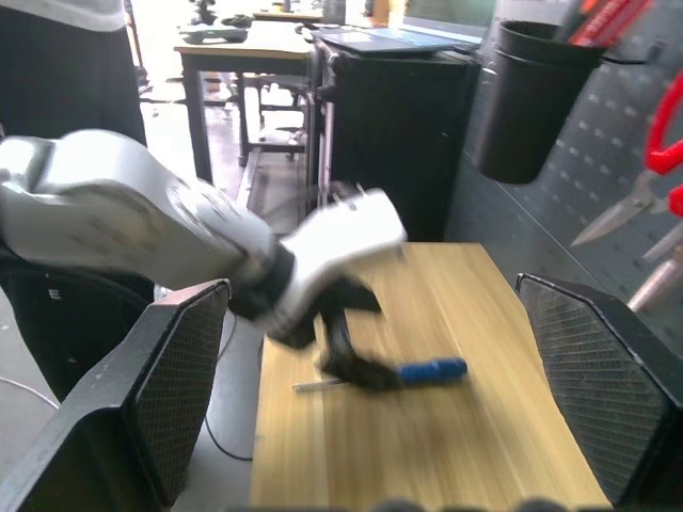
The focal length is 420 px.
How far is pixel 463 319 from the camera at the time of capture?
46.2cm

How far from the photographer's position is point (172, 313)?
7.7 cm

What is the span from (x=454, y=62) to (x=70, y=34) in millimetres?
584

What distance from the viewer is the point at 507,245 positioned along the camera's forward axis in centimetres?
53.8

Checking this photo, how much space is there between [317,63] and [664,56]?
2.273ft

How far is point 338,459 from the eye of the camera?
31.1 centimetres

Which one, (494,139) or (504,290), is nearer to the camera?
(494,139)

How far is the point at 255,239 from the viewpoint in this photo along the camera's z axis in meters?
0.247

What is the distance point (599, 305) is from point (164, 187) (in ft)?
0.663

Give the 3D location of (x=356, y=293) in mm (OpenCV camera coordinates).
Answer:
(14, 26, 292)

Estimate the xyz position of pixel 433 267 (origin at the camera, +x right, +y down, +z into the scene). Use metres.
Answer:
(0.129, 0.015, 0.559)

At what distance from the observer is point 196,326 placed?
0.084 m

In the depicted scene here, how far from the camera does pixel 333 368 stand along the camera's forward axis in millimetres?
275

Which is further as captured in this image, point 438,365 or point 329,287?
point 438,365

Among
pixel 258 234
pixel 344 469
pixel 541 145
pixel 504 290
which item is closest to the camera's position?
pixel 258 234

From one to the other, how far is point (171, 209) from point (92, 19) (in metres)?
0.551

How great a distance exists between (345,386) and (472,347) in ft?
0.465

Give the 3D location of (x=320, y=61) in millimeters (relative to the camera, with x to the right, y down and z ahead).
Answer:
(-32, -400, 861)

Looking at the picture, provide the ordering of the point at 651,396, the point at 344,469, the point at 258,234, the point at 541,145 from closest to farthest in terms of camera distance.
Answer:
the point at 651,396
the point at 258,234
the point at 344,469
the point at 541,145

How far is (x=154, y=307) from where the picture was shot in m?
0.080

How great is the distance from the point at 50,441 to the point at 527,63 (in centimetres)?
35.3

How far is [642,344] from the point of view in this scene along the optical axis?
67mm

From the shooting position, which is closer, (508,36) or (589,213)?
(508,36)
